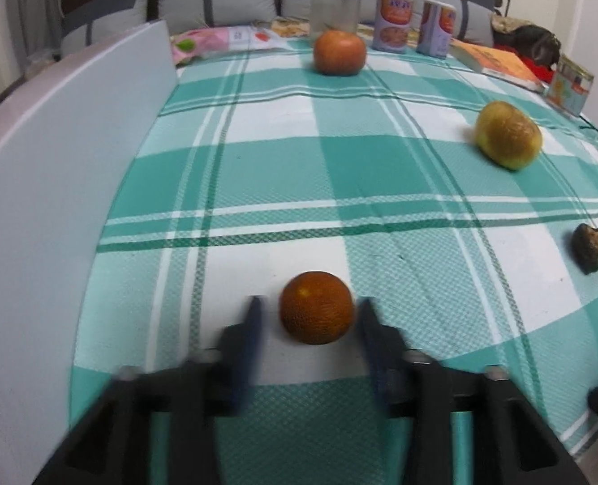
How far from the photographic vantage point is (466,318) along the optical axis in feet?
0.392

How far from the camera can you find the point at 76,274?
12.6 centimetres

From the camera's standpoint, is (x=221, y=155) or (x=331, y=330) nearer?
(x=331, y=330)

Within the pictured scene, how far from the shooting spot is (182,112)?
251 mm

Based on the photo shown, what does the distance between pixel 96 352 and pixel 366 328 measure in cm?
13.9

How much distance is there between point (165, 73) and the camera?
25.5 centimetres

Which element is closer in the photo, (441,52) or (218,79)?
(218,79)

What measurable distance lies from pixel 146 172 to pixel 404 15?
45.5 cm

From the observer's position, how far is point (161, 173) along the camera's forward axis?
191 millimetres

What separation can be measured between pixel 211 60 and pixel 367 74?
0.247 meters

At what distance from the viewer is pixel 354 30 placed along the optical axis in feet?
1.176

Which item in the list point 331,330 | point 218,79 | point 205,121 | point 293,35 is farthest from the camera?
point 293,35

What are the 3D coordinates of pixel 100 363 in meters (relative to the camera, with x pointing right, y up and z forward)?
(-0.105, -0.065, 0.108)

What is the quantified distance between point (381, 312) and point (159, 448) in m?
0.124

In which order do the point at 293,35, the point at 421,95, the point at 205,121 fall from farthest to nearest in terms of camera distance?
the point at 293,35, the point at 421,95, the point at 205,121

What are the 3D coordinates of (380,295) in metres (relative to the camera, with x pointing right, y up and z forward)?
(0.040, -0.026, 0.131)

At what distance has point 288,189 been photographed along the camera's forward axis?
0.573ft

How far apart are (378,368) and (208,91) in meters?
0.324

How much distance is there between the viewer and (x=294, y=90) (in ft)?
0.875

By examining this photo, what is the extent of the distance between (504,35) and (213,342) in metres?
1.647

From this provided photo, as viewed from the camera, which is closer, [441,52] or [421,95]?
[421,95]

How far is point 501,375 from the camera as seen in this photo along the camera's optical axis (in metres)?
0.063

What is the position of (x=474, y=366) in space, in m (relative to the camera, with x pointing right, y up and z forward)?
(0.084, -0.061, 0.105)
